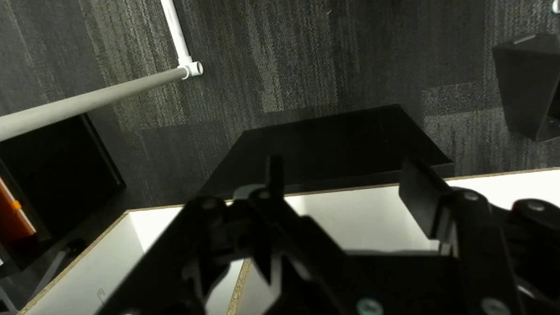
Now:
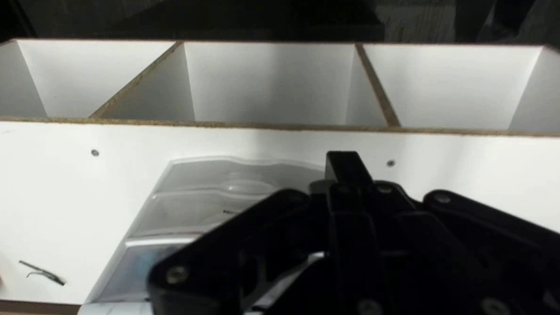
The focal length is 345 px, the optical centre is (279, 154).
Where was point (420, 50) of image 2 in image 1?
[495, 180]
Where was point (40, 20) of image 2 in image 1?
[126, 169]
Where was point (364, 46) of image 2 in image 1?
hidden
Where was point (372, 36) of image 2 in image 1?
[442, 170]
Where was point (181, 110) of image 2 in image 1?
hidden
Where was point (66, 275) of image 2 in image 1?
out of view
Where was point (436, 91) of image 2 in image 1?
hidden
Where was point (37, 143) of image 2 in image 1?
out of view
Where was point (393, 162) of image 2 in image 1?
out of view
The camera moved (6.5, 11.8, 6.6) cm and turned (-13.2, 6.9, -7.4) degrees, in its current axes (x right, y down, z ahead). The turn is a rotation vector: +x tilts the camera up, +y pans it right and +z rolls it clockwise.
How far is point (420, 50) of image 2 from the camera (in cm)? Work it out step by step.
In image 1: (495, 180)
Lens distortion: small
With the camera's turn undone = (495, 180) rotated by (13.2, -6.9, 7.4) degrees = (441, 125)
Disparity in y = 125 - 50 = 75 px
Pixels from centre = 125 - 154 = -29 px
Depth = (focal length * move down - pixels from centre * move ahead) / disparity = (345 * 11.8 - (-29) * 6.6) / 75 = (4071 - (-191.4)) / 75 = 4262.4 / 75 = 56.8 cm
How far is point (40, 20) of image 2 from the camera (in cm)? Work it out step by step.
In image 1: (126, 169)
Lens distortion: small
With the camera's turn undone = (126, 169) rotated by (13.2, -6.9, 7.4) degrees = (73, 62)
Disparity in y = 62 - 20 = 42 px
Pixels from centre = 62 - 154 = -92 px
Depth = (focal length * move down - pixels from centre * move ahead) / disparity = (345 * 11.8 - (-92) * 6.6) / 42 = (4071 - (-607.2)) / 42 = 4678.2 / 42 = 111.4 cm
